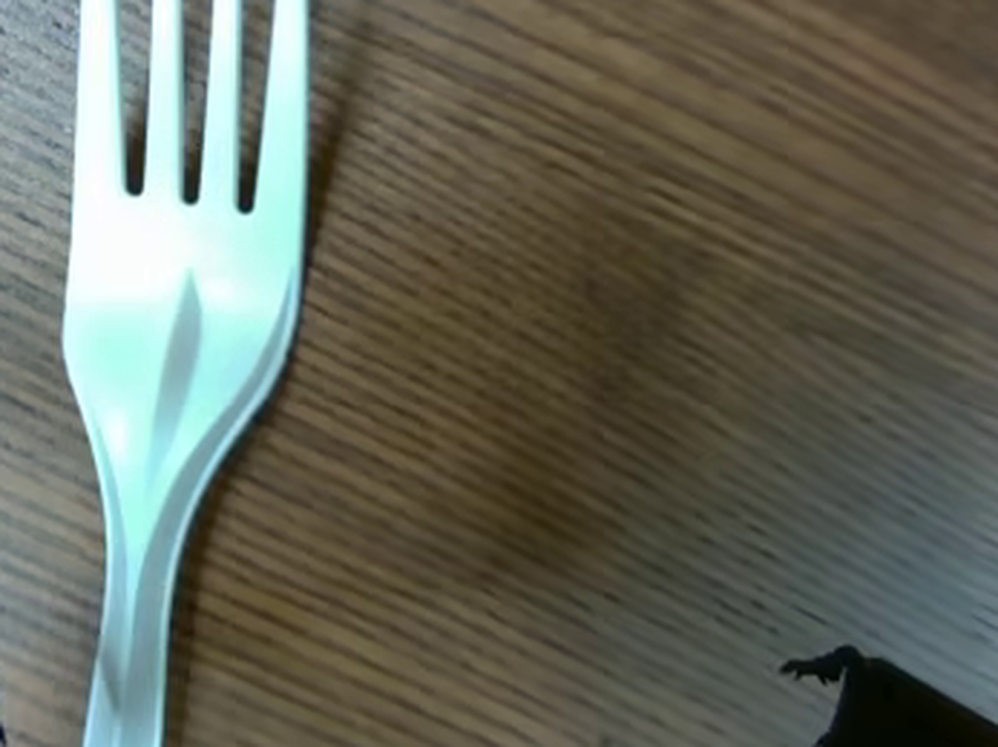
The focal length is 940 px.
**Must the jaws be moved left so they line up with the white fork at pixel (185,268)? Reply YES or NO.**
YES

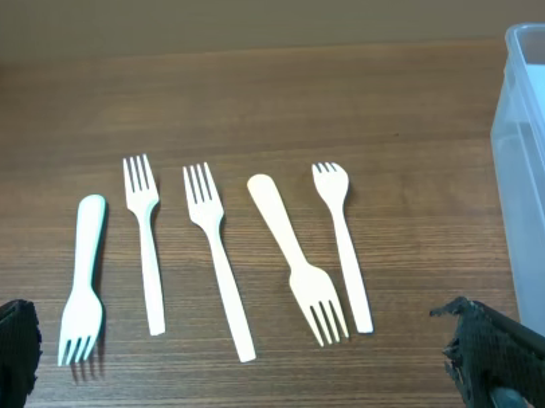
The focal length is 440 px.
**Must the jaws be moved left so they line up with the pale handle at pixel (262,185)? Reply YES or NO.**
NO

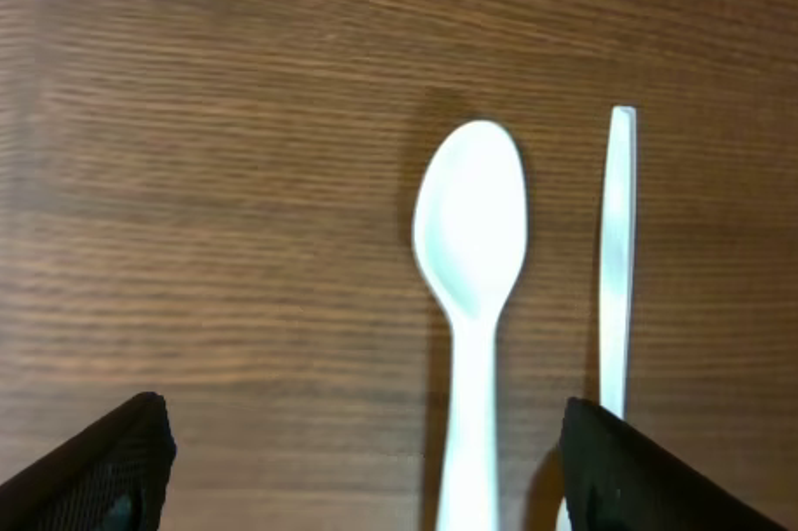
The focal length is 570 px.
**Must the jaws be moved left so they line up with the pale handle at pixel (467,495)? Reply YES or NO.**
NO

